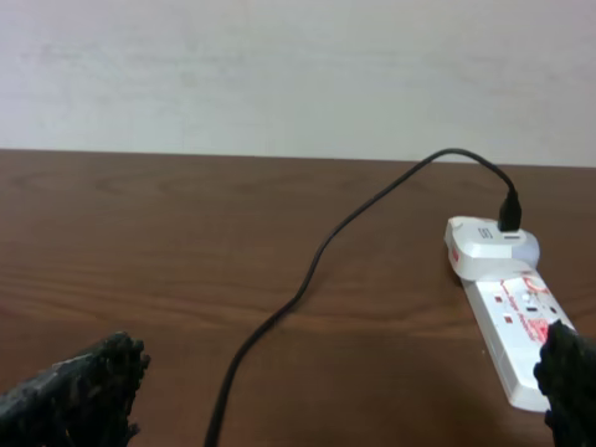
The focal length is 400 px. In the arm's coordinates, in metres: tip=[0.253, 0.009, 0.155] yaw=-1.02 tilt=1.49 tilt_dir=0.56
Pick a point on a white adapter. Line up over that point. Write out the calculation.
White adapter: at (492, 255)
Spot straight below the gripper: below the image
Gap right in the image ≈ 0.129 m
Gap up in the image ≈ 0.207 m
Image right, in the arm's axes = (cos(yaw), sin(yaw)) = (cos(-1.02), sin(-1.02)) = (0.523, -0.852)
Image up, in the arm's axes = (-sin(yaw), cos(yaw)) = (0.852, 0.523)
Move = gap right × image right + gap up × image up = 0.129 × (0.523, -0.852) + 0.207 × (0.852, 0.523) = (0.244, -0.002) m
Goal = tip + move = (0.253, 0.009) + (0.244, -0.002) = (0.497, 0.007) m
Distance to move = √(0.244² + (-0.002)²) = 0.244 m
Lined up before moving (within 0.02 m)? 0.244 ≥ 0.02, so no
